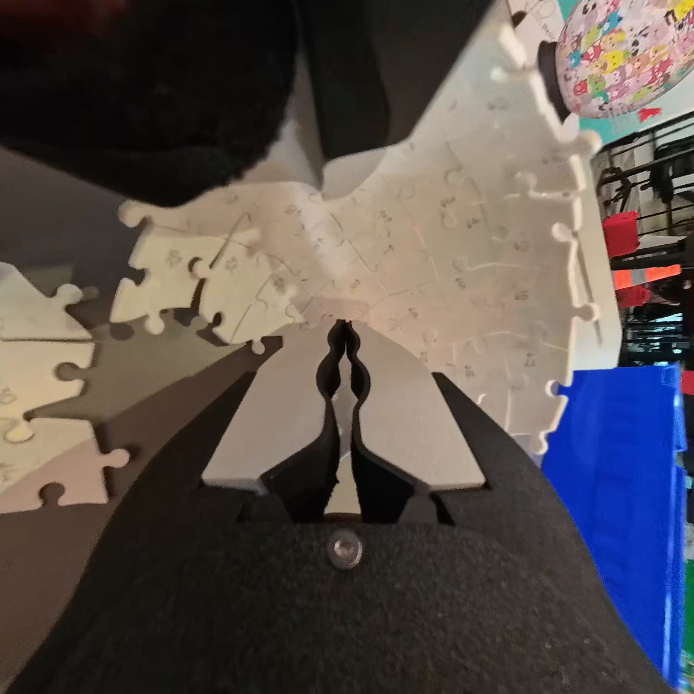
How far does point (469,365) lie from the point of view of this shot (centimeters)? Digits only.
12.7
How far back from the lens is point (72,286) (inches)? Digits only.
3.4
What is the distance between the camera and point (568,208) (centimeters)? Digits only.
7.8
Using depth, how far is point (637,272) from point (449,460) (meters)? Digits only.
2.096
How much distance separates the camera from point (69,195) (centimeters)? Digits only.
8.9
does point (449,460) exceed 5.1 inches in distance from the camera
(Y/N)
N.
